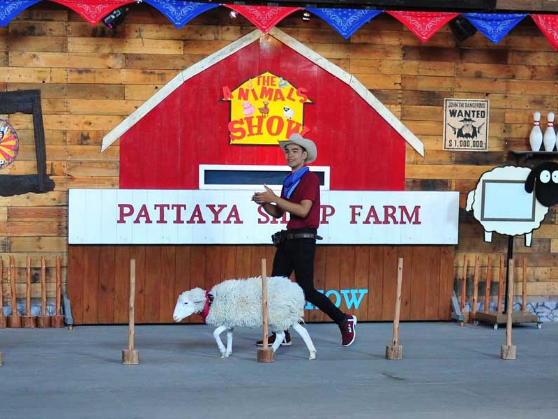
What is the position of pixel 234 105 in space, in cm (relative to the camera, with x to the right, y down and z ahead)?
(-47, -110, 1590)

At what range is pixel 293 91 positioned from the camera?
16.1m

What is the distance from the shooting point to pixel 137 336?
14749mm

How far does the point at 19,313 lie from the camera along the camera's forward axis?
15.3m

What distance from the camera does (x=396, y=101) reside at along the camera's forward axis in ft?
54.2

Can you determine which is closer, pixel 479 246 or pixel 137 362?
pixel 137 362

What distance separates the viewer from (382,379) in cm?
1162

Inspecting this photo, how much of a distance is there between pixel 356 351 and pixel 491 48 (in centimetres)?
474

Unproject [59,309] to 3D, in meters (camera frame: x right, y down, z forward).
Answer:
(-2.25, 1.03, 15.39)

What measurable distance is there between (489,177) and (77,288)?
179 inches

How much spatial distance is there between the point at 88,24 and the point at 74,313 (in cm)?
298

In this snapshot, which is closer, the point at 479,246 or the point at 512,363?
the point at 512,363

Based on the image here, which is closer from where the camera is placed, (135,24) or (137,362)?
(137,362)

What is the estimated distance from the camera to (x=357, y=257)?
16482 millimetres

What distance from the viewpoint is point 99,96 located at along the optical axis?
15.5m

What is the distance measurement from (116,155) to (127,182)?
12.0 inches

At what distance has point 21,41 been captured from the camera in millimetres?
15226

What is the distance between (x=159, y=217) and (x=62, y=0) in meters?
2.57

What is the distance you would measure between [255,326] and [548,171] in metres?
4.96

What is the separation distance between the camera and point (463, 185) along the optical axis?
55.3ft

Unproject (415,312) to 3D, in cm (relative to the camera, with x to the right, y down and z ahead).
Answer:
(153, 115, 1679)
